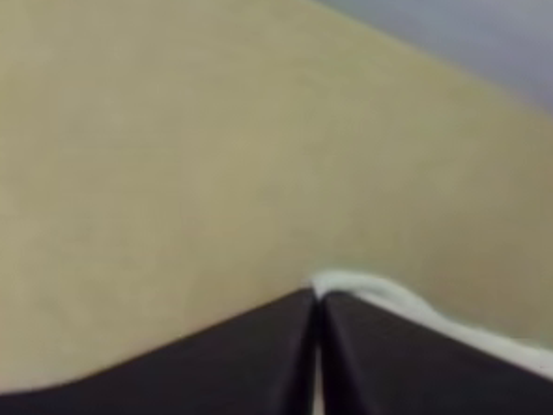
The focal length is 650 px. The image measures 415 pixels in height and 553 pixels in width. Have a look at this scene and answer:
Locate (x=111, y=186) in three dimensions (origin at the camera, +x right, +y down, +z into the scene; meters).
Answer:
(-0.052, -0.006, 0.200)

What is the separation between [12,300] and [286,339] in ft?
0.43

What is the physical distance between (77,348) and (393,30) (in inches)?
8.23

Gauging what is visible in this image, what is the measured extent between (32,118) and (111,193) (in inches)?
1.53

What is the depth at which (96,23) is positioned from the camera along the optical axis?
0.721 ft

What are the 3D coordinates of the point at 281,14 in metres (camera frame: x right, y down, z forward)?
(0.001, -0.072, 0.232)

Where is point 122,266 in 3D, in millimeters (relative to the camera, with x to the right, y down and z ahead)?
(-47, 18, 191)

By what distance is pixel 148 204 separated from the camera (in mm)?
199

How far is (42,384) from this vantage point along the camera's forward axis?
175mm

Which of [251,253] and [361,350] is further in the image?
[251,253]

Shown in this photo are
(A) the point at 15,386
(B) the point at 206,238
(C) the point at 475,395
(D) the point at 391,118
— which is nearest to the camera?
(C) the point at 475,395

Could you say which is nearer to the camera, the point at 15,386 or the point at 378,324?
the point at 378,324

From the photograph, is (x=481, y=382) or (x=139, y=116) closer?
(x=481, y=382)

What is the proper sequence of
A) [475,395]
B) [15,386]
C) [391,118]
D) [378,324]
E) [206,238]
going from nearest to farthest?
[475,395] → [378,324] → [15,386] → [206,238] → [391,118]

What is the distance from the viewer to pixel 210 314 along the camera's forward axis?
190 mm

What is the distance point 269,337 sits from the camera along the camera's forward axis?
8.1cm

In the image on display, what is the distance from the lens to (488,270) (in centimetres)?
20.6

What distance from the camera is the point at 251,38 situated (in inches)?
8.91

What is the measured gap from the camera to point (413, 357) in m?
0.07

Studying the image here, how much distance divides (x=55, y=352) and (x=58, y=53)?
103 millimetres

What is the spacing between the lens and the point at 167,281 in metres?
0.19

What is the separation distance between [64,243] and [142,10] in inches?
3.59

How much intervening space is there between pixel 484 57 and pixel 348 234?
0.14 meters
